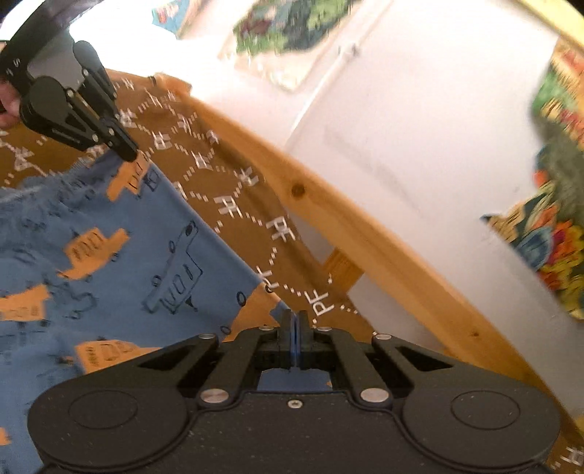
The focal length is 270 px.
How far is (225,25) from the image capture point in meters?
0.476

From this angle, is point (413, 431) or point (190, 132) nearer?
point (413, 431)

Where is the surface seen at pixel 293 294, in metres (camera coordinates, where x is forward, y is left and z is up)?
(0.318, 0.003, -0.050)

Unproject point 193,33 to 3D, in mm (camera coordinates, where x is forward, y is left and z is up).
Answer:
(533, 281, 599)

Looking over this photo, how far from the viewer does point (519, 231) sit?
0.894 ft

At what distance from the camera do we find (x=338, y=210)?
0.337 meters

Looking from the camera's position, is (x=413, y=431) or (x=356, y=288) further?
(x=356, y=288)

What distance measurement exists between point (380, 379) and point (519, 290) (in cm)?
35.4

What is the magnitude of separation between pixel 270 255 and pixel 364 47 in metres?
0.364

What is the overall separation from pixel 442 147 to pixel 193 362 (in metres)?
0.379

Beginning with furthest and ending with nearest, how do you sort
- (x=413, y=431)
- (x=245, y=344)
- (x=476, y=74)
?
(x=476, y=74) > (x=245, y=344) > (x=413, y=431)

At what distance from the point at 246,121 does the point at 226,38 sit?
26.1 centimetres

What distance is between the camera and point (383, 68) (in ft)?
1.099

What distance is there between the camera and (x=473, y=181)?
30.0cm

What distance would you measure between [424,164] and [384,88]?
0.132 m

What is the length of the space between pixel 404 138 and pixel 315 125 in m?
0.144

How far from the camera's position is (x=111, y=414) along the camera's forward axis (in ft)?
0.133

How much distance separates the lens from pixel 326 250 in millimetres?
352

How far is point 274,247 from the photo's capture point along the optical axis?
33.9 centimetres

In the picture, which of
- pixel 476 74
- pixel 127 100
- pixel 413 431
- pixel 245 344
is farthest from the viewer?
pixel 127 100

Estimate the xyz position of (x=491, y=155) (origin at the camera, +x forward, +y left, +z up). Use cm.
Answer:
(28.1, -26.3, 12.9)

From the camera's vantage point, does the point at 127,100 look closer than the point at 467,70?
No

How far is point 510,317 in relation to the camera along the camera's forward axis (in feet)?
0.921
